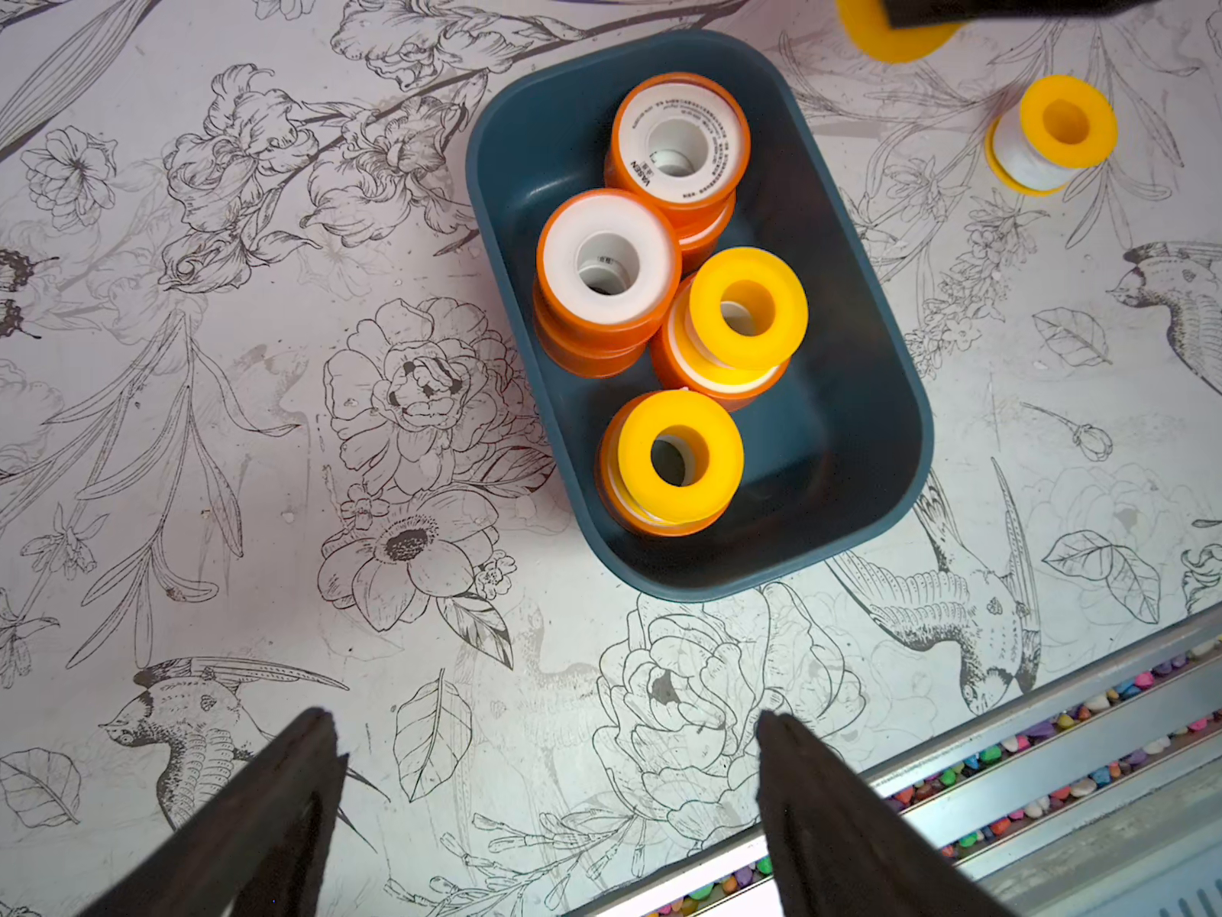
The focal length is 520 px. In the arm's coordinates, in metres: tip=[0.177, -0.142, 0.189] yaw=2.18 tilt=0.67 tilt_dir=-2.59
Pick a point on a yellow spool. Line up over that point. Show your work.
Yellow spool: at (746, 291)
Spot straight below the gripper: (538, 623)
Gap right in the image ≈ 0.104 m
Gap up in the image ≈ 0.154 m
Image right, in the arm's axes = (cos(yaw), sin(yaw)) = (cos(2.18), sin(2.18)) = (-0.572, 0.820)
Image up, in the arm's axes = (-sin(yaw), cos(yaw)) = (-0.820, -0.572)
Move = gap right * image right + gap up * image up = 0.104 * (-0.572, 0.820) + 0.154 * (-0.820, -0.572) = (-0.186, -0.003) m
Target = tip + move = (0.177, -0.142) + (-0.186, -0.003) = (-0.009, -0.145) m
Distance to move = sqrt((-0.186)^2 + (-0.003)^2) = 0.186 m
Lined up already (within 0.02 m)? 0.186 >= 0.02, so no
